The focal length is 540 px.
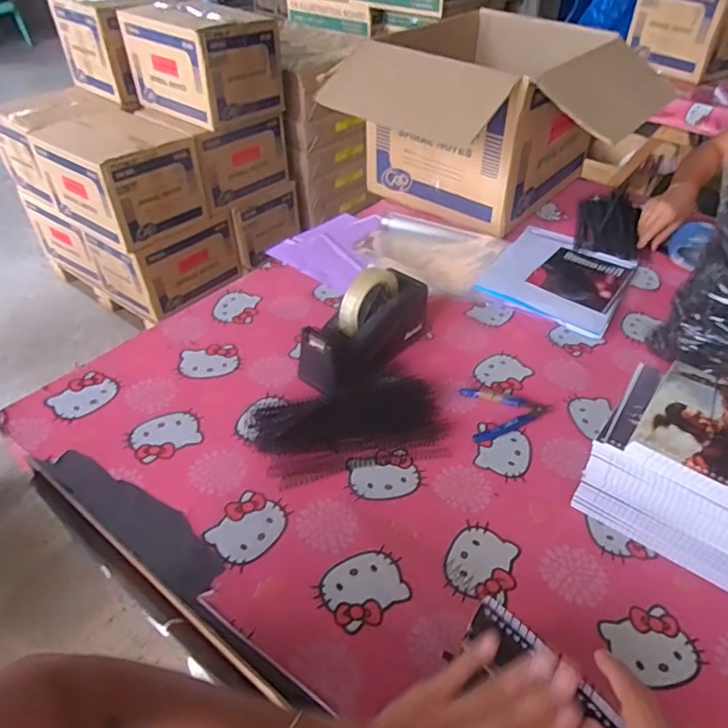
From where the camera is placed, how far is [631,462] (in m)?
0.507

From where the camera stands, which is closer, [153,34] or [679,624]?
[679,624]

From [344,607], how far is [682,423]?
0.377m

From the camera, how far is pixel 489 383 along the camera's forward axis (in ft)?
2.506

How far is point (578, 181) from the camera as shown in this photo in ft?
4.185

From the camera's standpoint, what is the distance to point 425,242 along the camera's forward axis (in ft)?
3.532

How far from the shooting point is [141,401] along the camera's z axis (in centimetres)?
74.6

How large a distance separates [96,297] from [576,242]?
7.092 feet

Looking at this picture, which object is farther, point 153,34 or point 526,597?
point 153,34

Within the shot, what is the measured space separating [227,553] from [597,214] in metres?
0.968

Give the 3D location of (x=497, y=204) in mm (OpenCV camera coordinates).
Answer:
(260, -306, 1022)

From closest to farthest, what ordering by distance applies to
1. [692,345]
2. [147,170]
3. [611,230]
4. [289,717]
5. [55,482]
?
[289,717] → [55,482] → [692,345] → [611,230] → [147,170]

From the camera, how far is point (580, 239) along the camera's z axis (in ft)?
3.448

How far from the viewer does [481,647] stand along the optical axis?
1.193 feet

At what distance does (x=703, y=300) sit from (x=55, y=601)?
1734 millimetres

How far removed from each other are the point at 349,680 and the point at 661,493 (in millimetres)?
345

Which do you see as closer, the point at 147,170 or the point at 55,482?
the point at 55,482

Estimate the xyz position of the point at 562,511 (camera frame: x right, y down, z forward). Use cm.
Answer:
(23.0, 17.0, 60.2)

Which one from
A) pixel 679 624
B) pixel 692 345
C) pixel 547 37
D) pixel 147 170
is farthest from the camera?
pixel 147 170

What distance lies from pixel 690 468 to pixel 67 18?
9.050 feet

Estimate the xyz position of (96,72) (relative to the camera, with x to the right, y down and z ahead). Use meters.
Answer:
(-1.108, -1.217, 2.361)

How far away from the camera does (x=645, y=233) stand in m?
1.010

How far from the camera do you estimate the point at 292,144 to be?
2.411m
